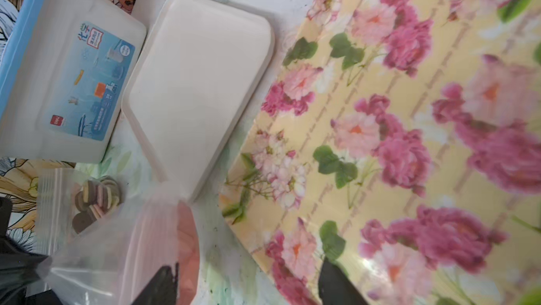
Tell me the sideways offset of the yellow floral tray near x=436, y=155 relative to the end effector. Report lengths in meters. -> 0.108 to the right
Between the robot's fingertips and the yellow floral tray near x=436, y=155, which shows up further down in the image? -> the robot's fingertips
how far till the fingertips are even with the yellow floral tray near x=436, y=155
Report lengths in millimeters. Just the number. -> 67
